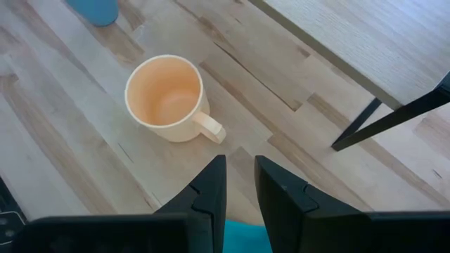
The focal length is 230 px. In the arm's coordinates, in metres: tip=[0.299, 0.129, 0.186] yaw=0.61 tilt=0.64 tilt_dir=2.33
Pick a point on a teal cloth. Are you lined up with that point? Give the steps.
Teal cloth: pixel (246, 238)
Going straight down, the gripper lands at: (248, 181)
Offset right in the image: about -0.004 m
Offset up in the image: about -0.068 m
Image right, in the arm's axes = (cos(yaw), sin(yaw)) = (cos(0.61), sin(0.61)) = (0.820, 0.573)
Image up, in the arm's axes = (-sin(yaw), cos(yaw)) = (-0.573, 0.820)
Move = offset right * image right + offset up * image up = -0.004 * (0.820, 0.573) + (-0.068) * (-0.573, 0.820) = (0.036, -0.058) m
New position = tip + move = (0.299, 0.129) + (0.036, -0.058) = (0.335, 0.071) m
Length of the move = sqrt(0.036^2 + (-0.058)^2) = 0.068 m
Lined up (within 0.02 m)? 0.068 >= 0.02, so no
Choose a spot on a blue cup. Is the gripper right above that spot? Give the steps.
Blue cup: pixel (99, 10)
Going straight down, the gripper lands at: (248, 181)
Offset right in the image: about -0.224 m
Offset up in the image: about 0.255 m
Image right, in the arm's axes = (cos(yaw), sin(yaw)) = (cos(0.61), sin(0.61)) = (0.820, 0.573)
Image up, in the arm's axes = (-sin(yaw), cos(yaw)) = (-0.573, 0.820)
Move = offset right * image right + offset up * image up = -0.224 * (0.820, 0.573) + 0.255 * (-0.573, 0.820) = (-0.330, 0.081) m
New position = tip + move = (0.299, 0.129) + (-0.330, 0.081) = (-0.031, 0.210) m
Length of the move = sqrt((-0.330)^2 + 0.081^2) = 0.340 m
Lined up (within 0.02 m)? 0.340 >= 0.02, so no
